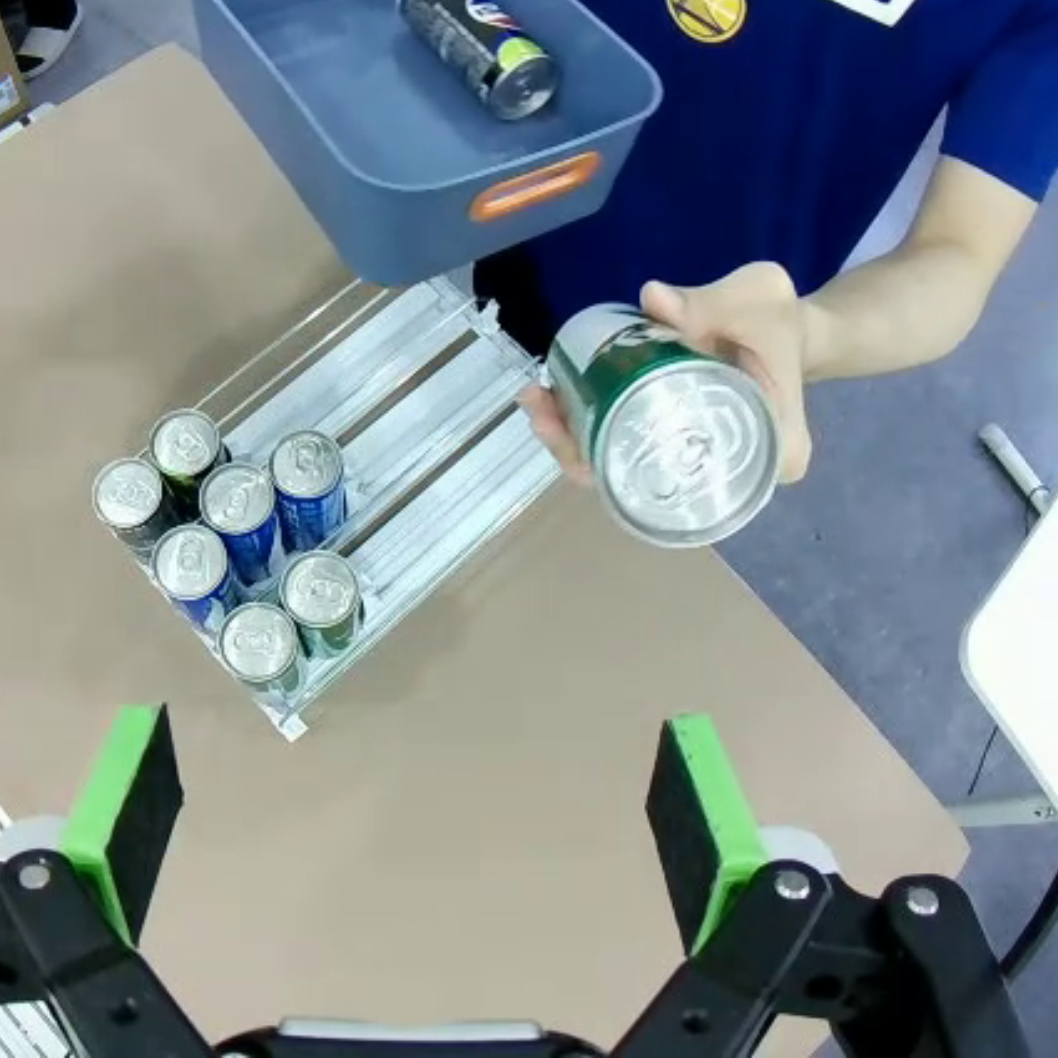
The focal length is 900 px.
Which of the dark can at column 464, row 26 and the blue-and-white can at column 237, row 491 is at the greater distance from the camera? Looks like the blue-and-white can.
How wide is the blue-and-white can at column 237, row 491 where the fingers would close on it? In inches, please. It's about 1.7in across.
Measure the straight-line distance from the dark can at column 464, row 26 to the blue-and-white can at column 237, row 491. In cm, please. 33.1cm
